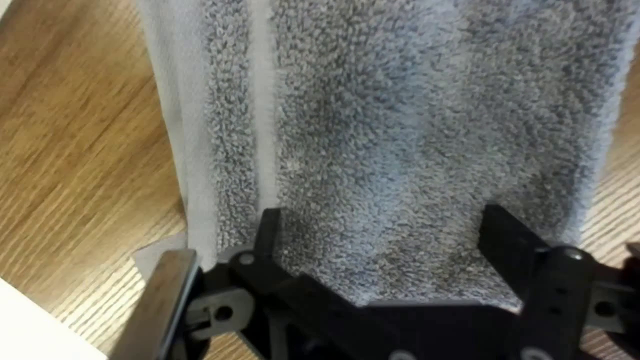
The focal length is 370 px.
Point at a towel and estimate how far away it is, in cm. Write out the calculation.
Location: (372, 114)
Edge pixels: (172, 146), (604, 154)
Apparent size = sqrt((604 - 172)^2 + (154 - 146)^2) = 432 px
Physical size ≈ 18.5 cm
Depth = focal length * physical size / apparent size = 370 * 18.5 / 432 = 15.8 cm
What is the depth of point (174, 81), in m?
0.156
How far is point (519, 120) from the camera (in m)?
0.149
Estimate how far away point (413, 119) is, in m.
0.151
